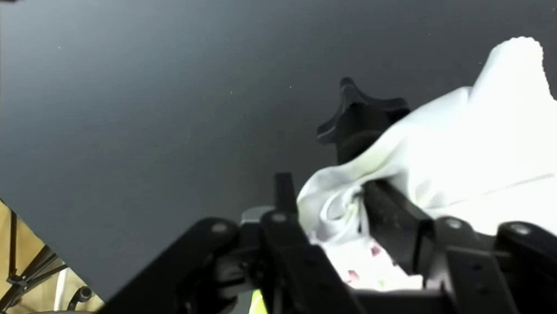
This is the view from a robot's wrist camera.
[request] Looking at this photo, what's the depth of pixel 1,157? Measure in centimetres. Answer in a sentence.
[reply] The distance from the camera to pixel 1,157 comes out to 47.2 centimetres.
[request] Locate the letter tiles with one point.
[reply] I'd need a view that shows the letter tiles, and this one doesn't.
[request] For this image, determine the depth of pixel 37,115. Measure in centimetres. Answer in a sentence.
[reply] The estimated depth of pixel 37,115 from the camera is 43.8 centimetres.
